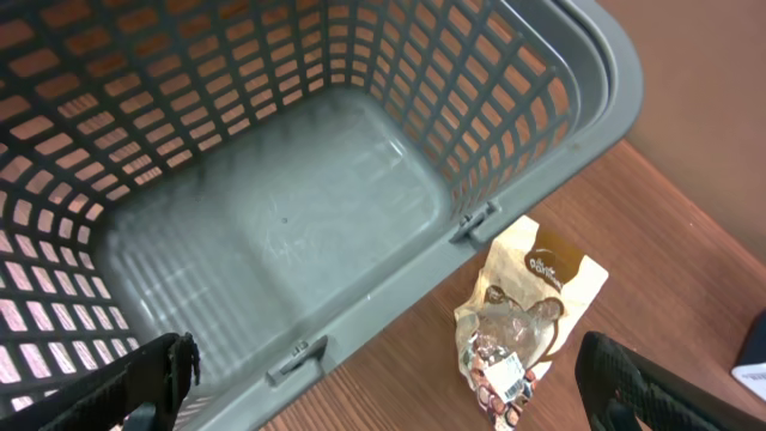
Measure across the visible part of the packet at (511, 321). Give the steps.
Actual size ≈ 20.0 cm
Edges: (471, 387), (562, 239)
Size in the image = √((562 - 471)² + (387 - 239)²) = 174 px
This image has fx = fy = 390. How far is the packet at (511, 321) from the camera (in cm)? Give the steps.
Distance from the camera = focal length · actual size / size in the image = 390 · 20.0 / 174 = 44.8 cm
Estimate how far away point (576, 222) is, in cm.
51.1
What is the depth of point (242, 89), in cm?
40.2
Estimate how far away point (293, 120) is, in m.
0.472
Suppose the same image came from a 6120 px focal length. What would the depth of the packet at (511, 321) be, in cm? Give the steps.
Distance from the camera = focal length · actual size / size in the image = 6120 · 20.0 / 174 = 703.4 cm
